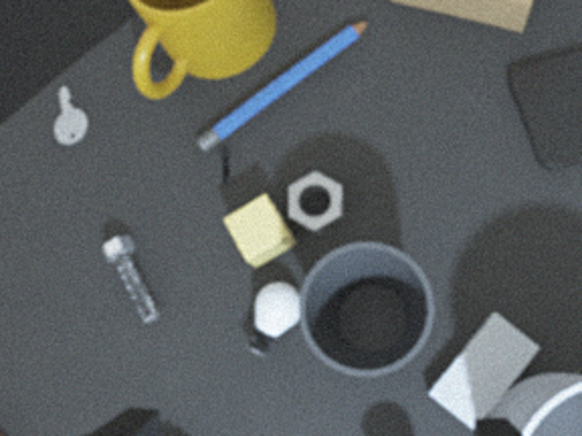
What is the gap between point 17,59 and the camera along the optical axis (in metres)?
1.475

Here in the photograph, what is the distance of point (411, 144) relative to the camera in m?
0.416

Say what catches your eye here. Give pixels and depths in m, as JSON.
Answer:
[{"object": "block", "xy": [483, 370], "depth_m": 0.363}, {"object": "nut", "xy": [304, 190], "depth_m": 0.407}, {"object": "bulb", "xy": [273, 315], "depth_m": 0.381}, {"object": "cup", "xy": [366, 309], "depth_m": 0.395}]

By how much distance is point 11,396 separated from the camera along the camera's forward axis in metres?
0.424

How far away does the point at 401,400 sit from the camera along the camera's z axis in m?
0.384

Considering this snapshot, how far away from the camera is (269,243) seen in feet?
1.270

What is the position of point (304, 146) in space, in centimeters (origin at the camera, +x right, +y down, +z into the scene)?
(0.8, -4.7, 42.8)

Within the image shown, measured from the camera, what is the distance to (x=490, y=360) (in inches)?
14.30

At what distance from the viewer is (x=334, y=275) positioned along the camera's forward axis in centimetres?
35.0

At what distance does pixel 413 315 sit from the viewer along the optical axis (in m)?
0.361
